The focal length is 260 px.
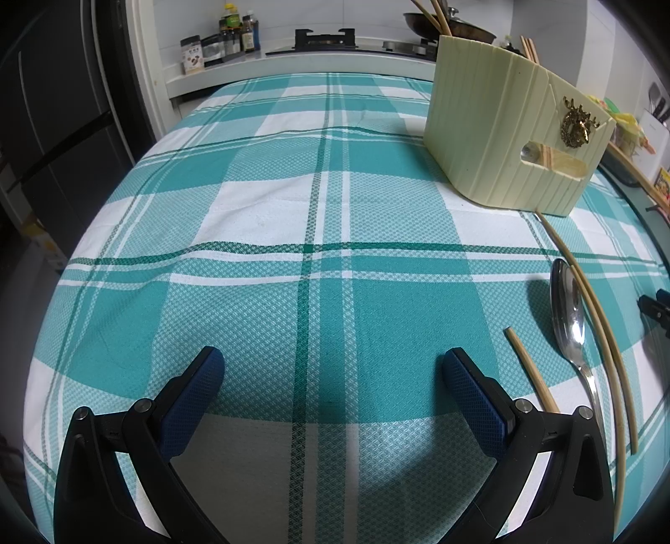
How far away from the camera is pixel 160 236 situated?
6.12 inches

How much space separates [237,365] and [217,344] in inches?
0.59

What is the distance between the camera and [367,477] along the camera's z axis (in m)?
0.079

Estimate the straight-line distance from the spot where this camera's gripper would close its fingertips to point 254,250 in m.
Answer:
0.069

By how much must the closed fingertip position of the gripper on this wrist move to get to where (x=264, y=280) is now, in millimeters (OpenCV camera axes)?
(-35, -33, 2)

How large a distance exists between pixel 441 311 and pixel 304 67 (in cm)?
58.5

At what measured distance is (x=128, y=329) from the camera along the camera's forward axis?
11.2 centimetres

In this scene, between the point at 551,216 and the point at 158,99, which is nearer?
the point at 551,216

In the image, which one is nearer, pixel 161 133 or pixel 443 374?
pixel 443 374

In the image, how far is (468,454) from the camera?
0.081 m

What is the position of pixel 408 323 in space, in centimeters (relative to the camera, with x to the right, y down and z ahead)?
(3.7, 2.2, 11.9)

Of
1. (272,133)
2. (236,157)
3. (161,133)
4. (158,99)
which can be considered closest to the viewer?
(236,157)

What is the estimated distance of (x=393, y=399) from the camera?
9.8 centimetres

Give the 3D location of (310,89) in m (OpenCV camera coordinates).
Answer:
(-0.038, -0.327, 0.364)

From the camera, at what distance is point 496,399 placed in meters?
0.065

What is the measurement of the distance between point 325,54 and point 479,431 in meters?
0.642

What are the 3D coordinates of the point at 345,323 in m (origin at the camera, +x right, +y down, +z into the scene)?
(0.006, 0.021, 0.119)

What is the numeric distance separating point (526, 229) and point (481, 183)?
54 millimetres

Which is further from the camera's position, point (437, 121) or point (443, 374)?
point (437, 121)

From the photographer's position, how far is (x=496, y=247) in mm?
149

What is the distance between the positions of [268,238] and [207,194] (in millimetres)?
80

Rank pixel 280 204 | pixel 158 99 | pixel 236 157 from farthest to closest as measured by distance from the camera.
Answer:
pixel 158 99 > pixel 236 157 > pixel 280 204

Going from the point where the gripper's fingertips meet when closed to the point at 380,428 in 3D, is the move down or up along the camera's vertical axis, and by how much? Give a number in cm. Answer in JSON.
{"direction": "down", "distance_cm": 2.7}

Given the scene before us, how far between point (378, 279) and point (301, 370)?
0.199 feet

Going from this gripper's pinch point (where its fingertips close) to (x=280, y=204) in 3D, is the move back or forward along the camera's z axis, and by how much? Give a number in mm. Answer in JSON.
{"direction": "forward", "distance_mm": 38}

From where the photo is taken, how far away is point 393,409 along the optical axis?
0.315 feet

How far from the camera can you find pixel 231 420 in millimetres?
92
